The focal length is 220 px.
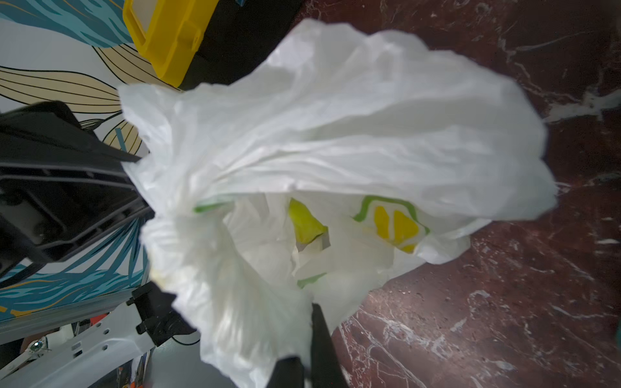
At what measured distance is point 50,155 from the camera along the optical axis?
0.098m

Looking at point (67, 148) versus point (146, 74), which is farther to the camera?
point (146, 74)

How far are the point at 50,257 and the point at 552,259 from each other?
14.91 inches

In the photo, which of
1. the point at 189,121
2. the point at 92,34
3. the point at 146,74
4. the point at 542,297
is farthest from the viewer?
the point at 146,74

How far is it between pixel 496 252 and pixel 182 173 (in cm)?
29.0

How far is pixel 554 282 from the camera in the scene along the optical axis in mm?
201

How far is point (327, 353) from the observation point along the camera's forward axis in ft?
0.219

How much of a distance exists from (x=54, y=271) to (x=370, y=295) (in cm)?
67.8

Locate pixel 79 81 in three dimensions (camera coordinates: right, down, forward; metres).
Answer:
(-0.410, -0.185, 0.395)

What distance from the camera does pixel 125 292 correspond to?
63.0 centimetres

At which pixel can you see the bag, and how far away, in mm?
(335, 134), 54 mm

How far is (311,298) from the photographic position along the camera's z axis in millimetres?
87

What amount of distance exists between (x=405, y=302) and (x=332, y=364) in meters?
0.249

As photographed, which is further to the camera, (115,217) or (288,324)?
(115,217)

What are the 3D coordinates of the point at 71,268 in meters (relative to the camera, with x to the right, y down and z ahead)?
(-0.546, 0.169, 0.510)

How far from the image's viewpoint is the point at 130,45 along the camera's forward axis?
16.68 inches

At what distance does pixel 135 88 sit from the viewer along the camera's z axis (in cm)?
7.2

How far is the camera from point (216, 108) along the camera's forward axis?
62 mm
